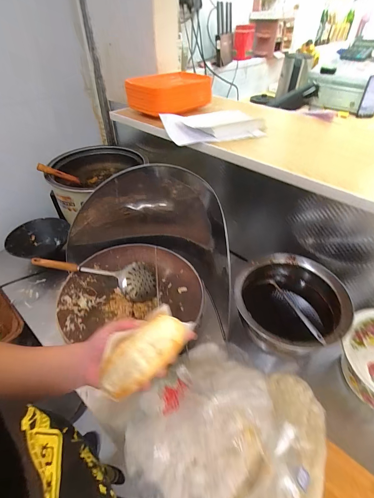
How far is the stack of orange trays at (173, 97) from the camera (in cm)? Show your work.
Edges: (127, 99), (211, 89)
True size ≈ 21.5 cm
Apparent size = sqrt((211 - 127)^2 + (99 - 89)^2) = 85 px
Focal length ≈ 260 px
Distance from the camera = focal length * true size / apparent size = 260 * 21.5 / 85 = 65.8 cm
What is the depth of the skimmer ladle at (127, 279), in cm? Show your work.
Edges: (31, 262), (149, 267)
True size ≈ 33.2 cm
Apparent size = sqrt((149 - 31)^2 + (267 - 262)^2) = 118 px
Distance from the camera = focal length * true size / apparent size = 260 * 33.2 / 118 = 73.2 cm
